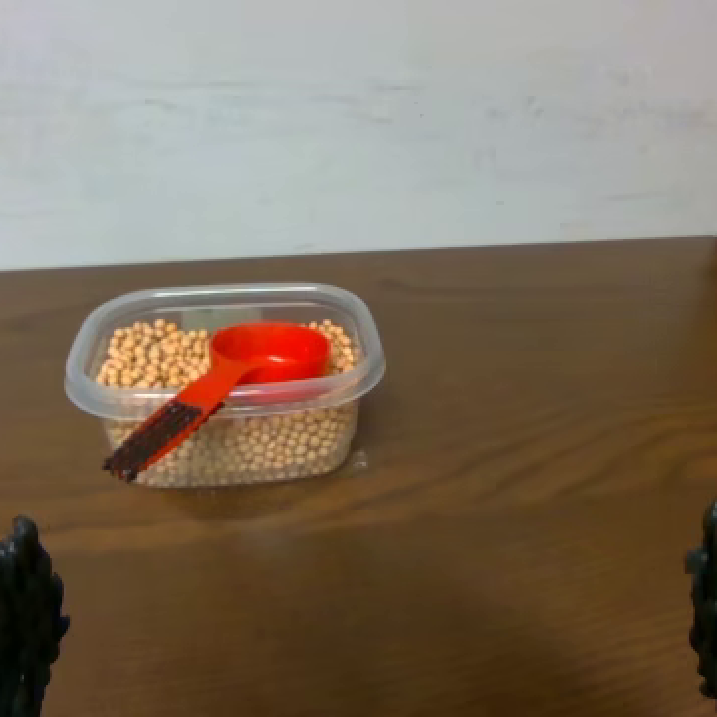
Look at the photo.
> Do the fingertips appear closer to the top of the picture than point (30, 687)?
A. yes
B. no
A
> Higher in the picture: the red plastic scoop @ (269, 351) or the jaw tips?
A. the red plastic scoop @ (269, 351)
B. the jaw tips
A
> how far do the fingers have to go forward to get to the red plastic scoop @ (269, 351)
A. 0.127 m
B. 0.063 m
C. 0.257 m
C
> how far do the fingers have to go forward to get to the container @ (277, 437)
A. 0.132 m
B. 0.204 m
B
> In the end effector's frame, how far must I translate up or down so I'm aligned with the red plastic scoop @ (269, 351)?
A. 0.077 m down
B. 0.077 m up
A
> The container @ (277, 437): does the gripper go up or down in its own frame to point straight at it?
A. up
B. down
B
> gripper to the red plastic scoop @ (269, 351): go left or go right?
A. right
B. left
B
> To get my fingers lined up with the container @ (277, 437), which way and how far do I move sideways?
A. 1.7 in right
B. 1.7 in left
B
